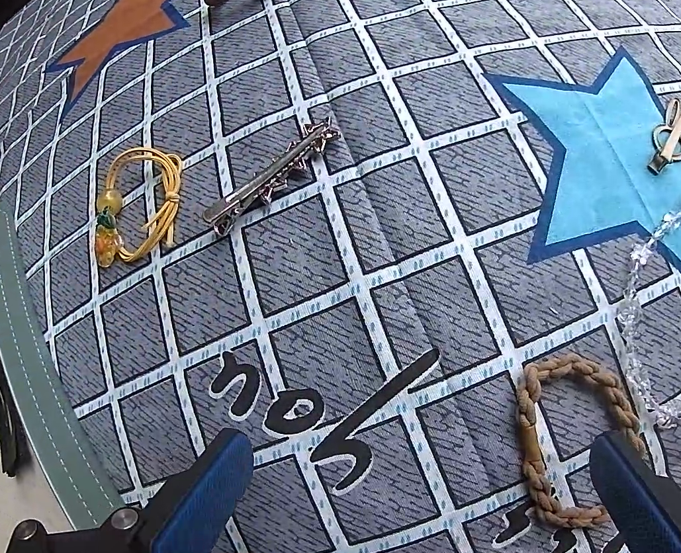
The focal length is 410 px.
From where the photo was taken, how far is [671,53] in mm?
147

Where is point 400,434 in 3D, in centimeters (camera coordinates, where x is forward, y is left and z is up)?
(12.8, -1.9, -5.2)

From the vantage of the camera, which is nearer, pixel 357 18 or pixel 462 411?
pixel 462 411

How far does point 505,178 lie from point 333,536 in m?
0.147

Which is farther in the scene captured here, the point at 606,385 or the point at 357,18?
the point at 357,18

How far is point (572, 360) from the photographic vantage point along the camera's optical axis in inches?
4.65

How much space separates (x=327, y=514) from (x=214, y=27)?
256 millimetres

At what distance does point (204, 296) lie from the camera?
156 millimetres

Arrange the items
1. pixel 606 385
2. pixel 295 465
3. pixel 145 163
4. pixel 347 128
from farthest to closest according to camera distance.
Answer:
pixel 145 163 > pixel 347 128 > pixel 295 465 > pixel 606 385

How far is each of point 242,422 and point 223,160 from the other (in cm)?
11.0

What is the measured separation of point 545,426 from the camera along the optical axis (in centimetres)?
11.7

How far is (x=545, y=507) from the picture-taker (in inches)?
4.11

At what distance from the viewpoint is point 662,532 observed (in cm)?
4.9

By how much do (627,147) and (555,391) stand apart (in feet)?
0.362

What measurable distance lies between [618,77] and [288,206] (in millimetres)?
166

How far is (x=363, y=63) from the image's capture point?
17.2cm

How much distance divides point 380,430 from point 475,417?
32 mm

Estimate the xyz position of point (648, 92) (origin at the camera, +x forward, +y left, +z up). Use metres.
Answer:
(0.142, -0.142, 0.096)

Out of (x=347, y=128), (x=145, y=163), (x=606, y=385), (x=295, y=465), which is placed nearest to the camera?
(x=606, y=385)

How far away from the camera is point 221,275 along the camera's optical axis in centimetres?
15.7

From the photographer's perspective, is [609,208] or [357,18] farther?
[357,18]

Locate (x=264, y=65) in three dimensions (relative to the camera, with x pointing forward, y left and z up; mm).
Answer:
(185, 42, 106)

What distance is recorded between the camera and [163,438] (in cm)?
14.5
